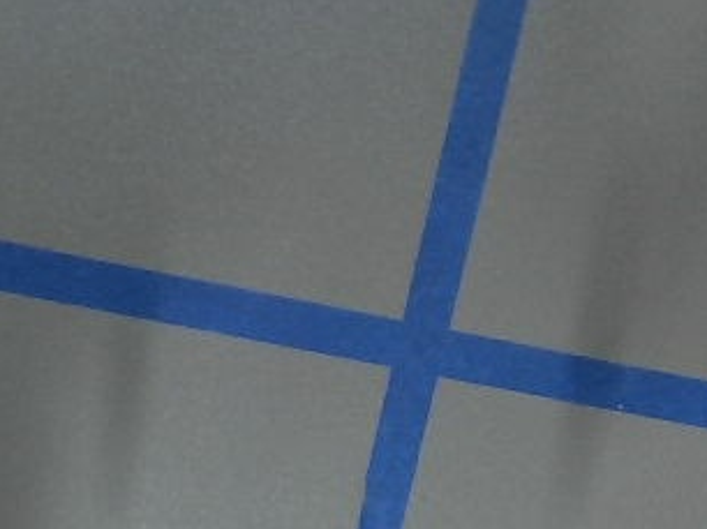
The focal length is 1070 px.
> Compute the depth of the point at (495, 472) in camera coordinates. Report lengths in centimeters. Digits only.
22.7
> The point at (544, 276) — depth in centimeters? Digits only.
22.5
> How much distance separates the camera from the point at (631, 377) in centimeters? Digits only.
23.0
